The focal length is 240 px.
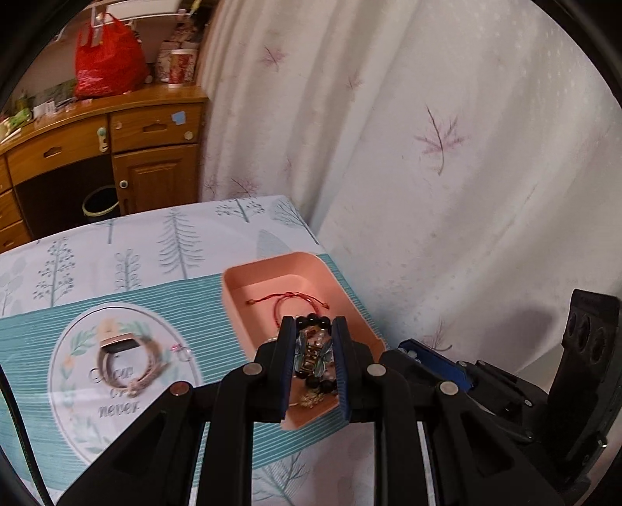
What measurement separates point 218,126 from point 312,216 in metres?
0.422

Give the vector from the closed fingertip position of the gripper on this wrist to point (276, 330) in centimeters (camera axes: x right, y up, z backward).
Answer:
(-3.9, -4.2, -13.7)

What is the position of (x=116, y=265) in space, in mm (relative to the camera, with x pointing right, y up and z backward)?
(-258, -2, -241)

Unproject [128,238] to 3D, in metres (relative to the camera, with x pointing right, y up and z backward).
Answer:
(-0.264, 0.038, -0.273)

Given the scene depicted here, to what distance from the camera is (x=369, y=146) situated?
254 mm

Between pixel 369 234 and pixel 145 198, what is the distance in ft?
2.902

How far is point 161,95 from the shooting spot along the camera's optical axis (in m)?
0.555

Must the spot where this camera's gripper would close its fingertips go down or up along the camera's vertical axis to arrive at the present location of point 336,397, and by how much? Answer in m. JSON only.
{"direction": "down", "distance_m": 0.107}

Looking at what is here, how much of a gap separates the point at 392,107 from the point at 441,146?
71 millimetres

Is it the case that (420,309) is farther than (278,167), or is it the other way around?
(278,167)

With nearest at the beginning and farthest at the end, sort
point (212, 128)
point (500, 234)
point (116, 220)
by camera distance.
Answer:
point (500, 234)
point (116, 220)
point (212, 128)

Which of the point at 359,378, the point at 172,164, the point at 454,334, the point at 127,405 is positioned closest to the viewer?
the point at 359,378

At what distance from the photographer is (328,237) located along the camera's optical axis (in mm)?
378

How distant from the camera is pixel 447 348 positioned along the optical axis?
24.1cm

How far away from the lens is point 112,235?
264 mm

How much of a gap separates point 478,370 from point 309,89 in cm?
45.5

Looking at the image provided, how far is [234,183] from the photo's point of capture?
598mm

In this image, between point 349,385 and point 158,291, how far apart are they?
10.32 inches

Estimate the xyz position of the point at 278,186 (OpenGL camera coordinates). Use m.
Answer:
(-0.070, 0.175, -0.517)

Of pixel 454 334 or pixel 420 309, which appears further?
pixel 420 309

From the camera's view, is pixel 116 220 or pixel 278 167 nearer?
pixel 116 220

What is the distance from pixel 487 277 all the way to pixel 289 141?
43.0 centimetres

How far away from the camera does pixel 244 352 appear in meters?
0.236

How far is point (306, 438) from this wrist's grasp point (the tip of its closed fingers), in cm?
15.9

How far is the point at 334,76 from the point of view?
290 mm

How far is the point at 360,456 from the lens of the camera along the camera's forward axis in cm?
19.5

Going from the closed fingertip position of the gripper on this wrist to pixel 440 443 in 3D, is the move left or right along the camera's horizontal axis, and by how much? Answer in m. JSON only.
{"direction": "right", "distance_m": 0.039}
